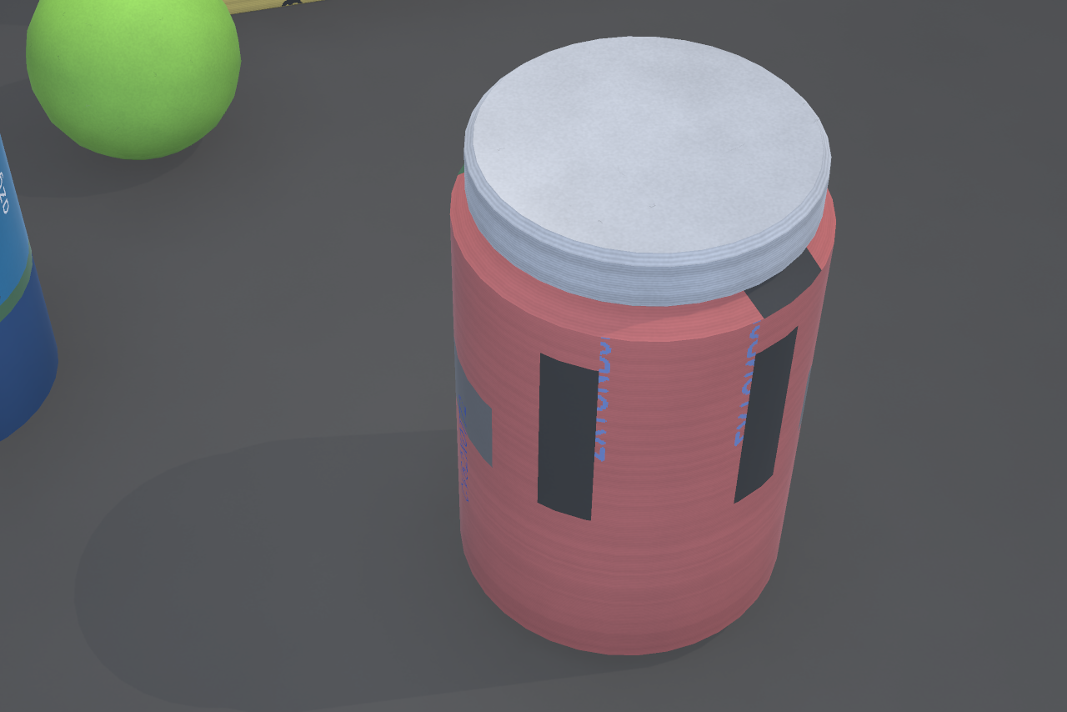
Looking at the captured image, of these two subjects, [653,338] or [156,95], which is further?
[156,95]

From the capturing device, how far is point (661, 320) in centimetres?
35.3

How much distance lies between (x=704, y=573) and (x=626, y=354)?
0.083 metres

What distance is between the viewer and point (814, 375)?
1.686 feet

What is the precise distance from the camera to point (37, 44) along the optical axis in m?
0.548

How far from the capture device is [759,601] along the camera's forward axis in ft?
1.488

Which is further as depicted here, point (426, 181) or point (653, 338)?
point (426, 181)

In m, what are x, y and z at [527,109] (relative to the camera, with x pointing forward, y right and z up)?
(0.376, -0.001, 0.055)

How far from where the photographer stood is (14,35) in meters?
0.636

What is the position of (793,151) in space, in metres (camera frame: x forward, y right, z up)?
(0.367, 0.057, 0.045)

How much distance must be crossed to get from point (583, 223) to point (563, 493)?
7.4 cm

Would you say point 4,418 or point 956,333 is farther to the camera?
point 956,333

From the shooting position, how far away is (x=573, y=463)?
385 millimetres

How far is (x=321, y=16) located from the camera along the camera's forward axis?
64.7 centimetres

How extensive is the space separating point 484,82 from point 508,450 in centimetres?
25.4

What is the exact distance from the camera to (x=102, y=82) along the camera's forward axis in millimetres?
539

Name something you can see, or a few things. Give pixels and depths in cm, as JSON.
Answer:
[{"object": "jar", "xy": [634, 336], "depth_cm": 35.3}]

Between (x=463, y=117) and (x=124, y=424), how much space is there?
17.8cm
